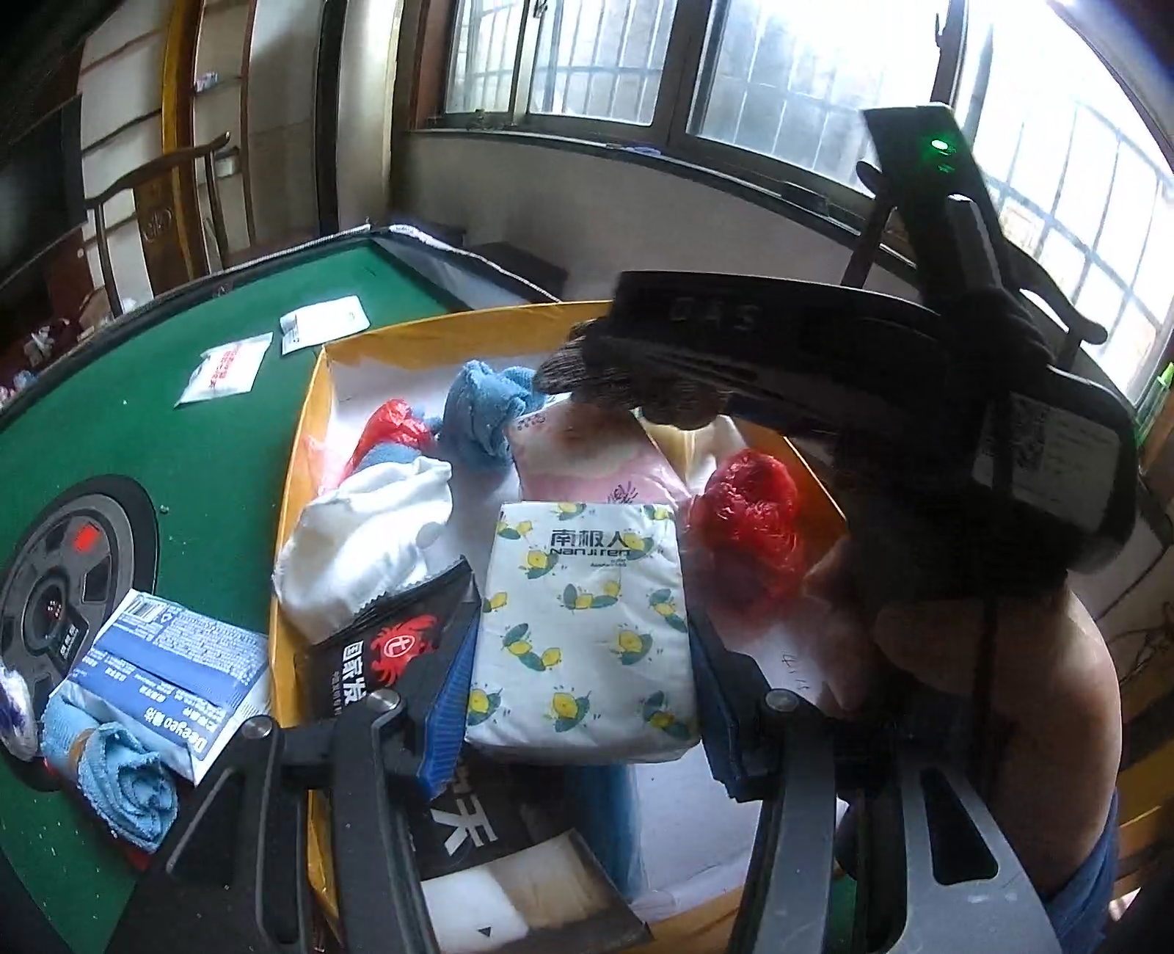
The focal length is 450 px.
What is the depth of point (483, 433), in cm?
21.2
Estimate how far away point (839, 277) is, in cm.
69.0
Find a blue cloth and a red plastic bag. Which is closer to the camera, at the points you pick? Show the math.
Blue cloth: at (483, 402), depth: about 20.8 cm
Red plastic bag: at (743, 514), depth: about 18.7 cm
Comparison: 18.7 < 20.8
Answer: red plastic bag
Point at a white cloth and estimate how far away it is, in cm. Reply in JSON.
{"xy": [356, 541], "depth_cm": 14.8}
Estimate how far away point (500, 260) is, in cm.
128.3
